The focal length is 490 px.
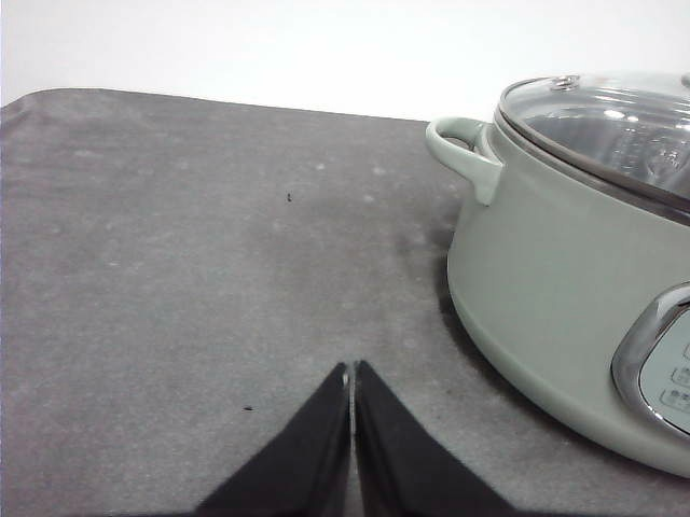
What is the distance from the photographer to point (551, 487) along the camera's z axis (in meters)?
0.238

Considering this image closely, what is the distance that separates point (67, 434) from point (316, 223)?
25.2 centimetres

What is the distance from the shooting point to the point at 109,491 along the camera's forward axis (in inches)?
8.44

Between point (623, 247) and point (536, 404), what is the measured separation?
107 millimetres

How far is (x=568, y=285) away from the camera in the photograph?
0.726 ft

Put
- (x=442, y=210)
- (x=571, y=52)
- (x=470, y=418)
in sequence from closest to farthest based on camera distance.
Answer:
1. (x=470, y=418)
2. (x=442, y=210)
3. (x=571, y=52)

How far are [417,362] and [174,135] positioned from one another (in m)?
0.428

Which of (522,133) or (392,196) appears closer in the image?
(522,133)

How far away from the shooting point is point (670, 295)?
0.190 metres

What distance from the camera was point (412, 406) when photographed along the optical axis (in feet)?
0.890

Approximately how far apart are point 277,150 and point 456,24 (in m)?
0.307

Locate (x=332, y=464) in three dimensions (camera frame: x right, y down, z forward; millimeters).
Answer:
(-5, 37, 88)

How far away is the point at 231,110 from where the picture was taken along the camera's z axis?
683 millimetres

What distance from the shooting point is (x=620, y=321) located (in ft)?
0.677

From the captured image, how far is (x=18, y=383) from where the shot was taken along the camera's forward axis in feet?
0.843

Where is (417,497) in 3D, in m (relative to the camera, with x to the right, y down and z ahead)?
(0.009, 0.036, 0.074)

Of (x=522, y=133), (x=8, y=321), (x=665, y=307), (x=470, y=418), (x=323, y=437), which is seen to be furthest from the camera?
(x=8, y=321)

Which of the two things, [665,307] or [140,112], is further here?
[140,112]

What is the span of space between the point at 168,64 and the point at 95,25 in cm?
9.9

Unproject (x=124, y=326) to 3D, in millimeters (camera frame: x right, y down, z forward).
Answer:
(-143, 42, 300)

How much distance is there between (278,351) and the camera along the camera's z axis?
0.297 m

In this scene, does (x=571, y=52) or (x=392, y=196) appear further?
(x=571, y=52)

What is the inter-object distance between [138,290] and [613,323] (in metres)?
0.284
